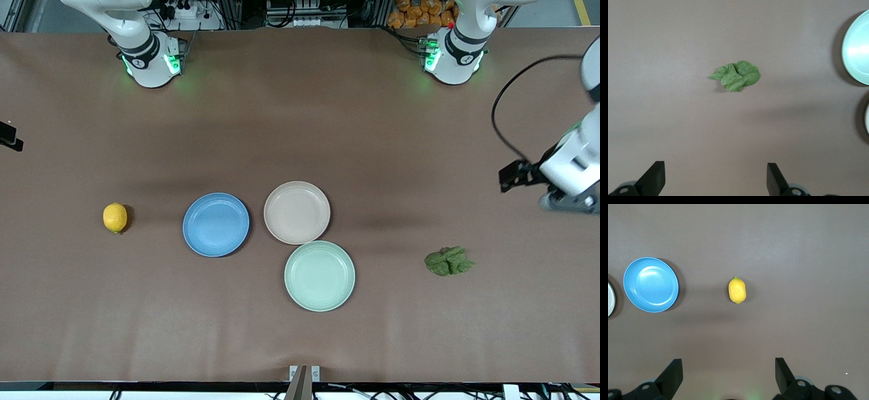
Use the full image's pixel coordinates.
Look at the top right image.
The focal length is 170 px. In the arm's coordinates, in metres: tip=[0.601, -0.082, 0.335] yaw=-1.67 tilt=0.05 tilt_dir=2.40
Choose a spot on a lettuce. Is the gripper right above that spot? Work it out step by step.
Lettuce: at (736, 76)
Where the gripper would land: (727, 111)
Offset right in the image: about 0.026 m
Offset up in the image: about 0.099 m
Image right, in the arm's axes = (cos(yaw), sin(yaw)) = (cos(-1.67), sin(-1.67)) = (-0.099, -0.995)
Image up, in the arm's axes = (-sin(yaw), cos(yaw)) = (0.995, -0.099)
Move = offset right * image right + offset up * image up = 0.026 * (-0.099, -0.995) + 0.099 * (0.995, -0.099) = (0.096, -0.036) m
New position = tip + move = (0.601, -0.082) + (0.096, -0.036) = (0.697, -0.118) m
Length of the move = sqrt(0.096^2 + (-0.036)^2) = 0.103 m
Lined up (within 0.02 m)? 0.103 >= 0.02, so no
